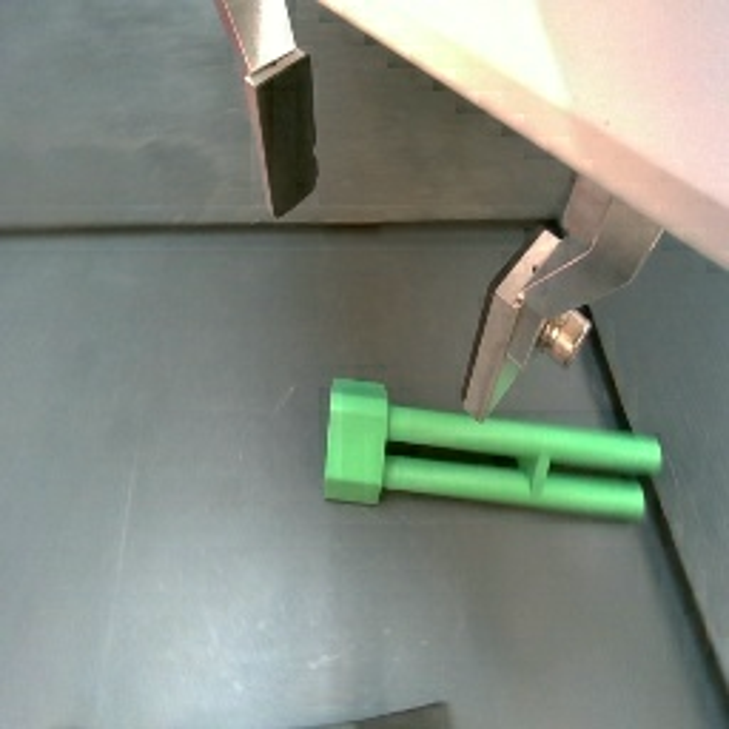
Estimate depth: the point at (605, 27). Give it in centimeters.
6.4 centimeters.

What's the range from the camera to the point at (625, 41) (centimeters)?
Close to 6.3 centimeters.

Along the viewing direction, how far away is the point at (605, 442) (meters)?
That's 0.199 meters.

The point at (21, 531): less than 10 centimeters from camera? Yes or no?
no

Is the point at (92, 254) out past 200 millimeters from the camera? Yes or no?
yes

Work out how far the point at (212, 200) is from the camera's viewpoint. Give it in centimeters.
It's roughly 27.4 centimeters from the lens.

